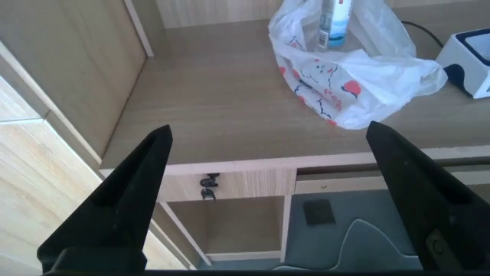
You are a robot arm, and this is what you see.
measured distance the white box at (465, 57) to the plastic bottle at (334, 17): 23.3 cm
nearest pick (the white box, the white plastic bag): the white plastic bag
